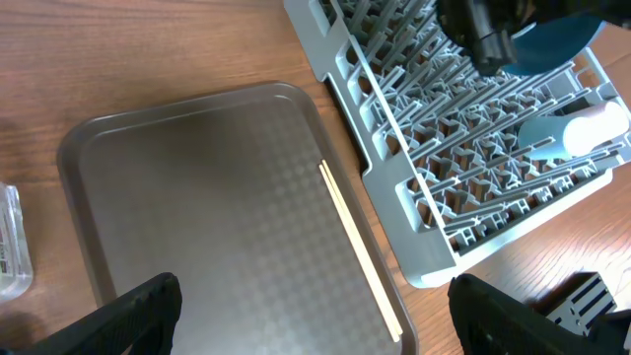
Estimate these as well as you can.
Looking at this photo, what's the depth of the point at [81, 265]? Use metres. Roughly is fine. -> Roughly 0.31 metres
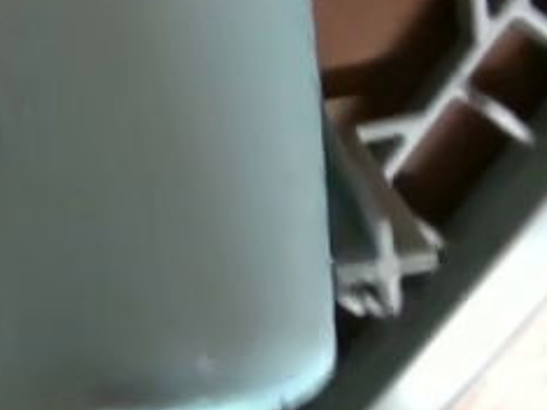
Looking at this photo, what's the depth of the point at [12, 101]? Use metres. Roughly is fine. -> Roughly 0.09 metres
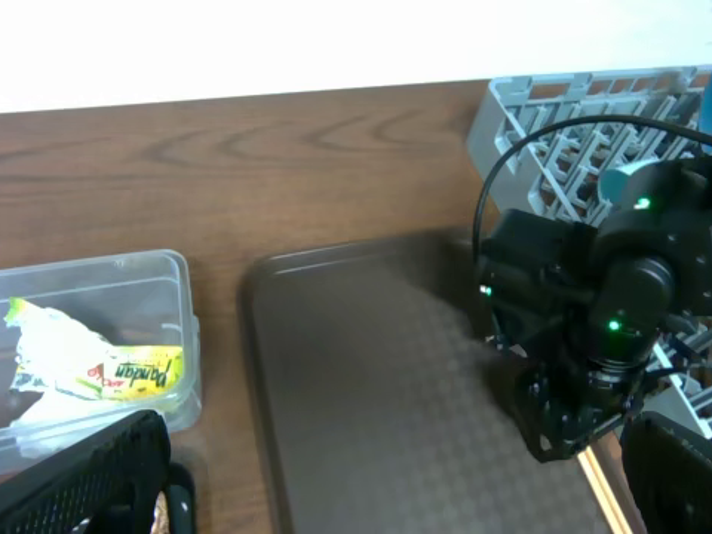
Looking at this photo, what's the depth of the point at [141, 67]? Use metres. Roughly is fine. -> Roughly 0.63 metres
